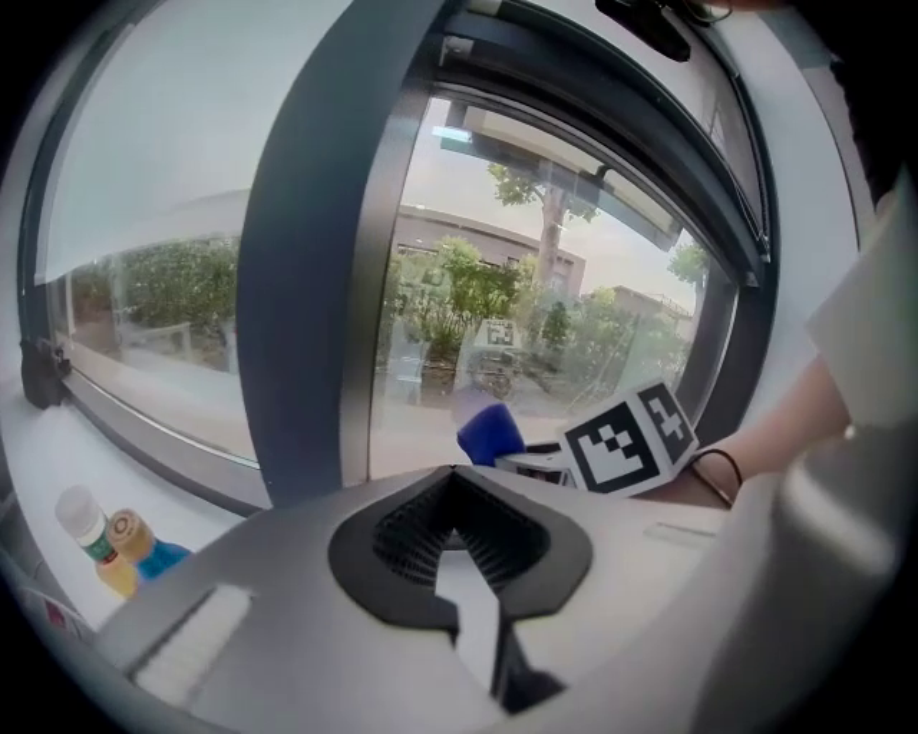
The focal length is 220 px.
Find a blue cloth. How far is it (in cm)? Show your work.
Position in the image: (489, 436)
Opposite edges: (464, 448), (516, 423)
Apparent size = √((516 − 464)² + (448 − 423)²) = 58 px
Actual size ≈ 7.2 cm
Depth = focal length × actual size ÷ apparent size = 220 × 7.2 ÷ 58 = 27.3 cm
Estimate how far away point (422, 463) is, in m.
0.380
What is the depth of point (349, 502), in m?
0.068
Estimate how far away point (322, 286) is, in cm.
11.5
